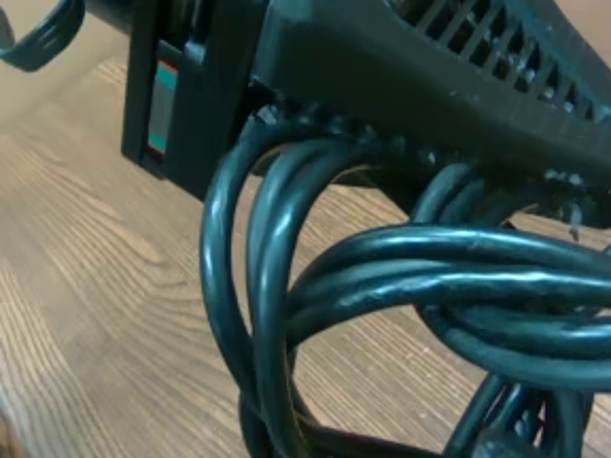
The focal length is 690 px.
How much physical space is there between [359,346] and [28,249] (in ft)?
1.291

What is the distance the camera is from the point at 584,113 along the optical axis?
14.1 cm

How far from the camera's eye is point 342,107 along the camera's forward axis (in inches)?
4.98

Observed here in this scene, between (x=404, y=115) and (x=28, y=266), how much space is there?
2.073ft

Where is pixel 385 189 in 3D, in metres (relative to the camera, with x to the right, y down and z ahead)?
(0.016, -0.008, 0.144)

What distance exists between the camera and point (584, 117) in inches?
5.57

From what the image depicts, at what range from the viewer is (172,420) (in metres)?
0.493

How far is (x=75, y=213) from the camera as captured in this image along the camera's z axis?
723 millimetres

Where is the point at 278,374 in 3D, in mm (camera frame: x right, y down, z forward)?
(-4, 22, 105)

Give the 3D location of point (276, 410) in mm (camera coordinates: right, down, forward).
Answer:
(-5, 28, 107)

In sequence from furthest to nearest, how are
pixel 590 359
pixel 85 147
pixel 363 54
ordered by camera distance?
pixel 85 147, pixel 363 54, pixel 590 359

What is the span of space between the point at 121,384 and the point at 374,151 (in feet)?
1.472

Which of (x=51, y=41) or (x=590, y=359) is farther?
(x=51, y=41)

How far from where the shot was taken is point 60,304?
0.622 m

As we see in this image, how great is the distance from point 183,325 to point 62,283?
161 mm

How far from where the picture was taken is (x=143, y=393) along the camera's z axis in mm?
520

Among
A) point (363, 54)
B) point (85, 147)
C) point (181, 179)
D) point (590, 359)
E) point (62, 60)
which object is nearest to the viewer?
point (590, 359)

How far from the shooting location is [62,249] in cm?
68.2

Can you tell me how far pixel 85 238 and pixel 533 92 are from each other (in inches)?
23.91

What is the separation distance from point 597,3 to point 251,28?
2.250ft

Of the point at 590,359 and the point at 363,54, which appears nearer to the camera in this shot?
the point at 590,359

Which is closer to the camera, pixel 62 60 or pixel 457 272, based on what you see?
pixel 457 272

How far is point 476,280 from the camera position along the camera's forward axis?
9.8 cm
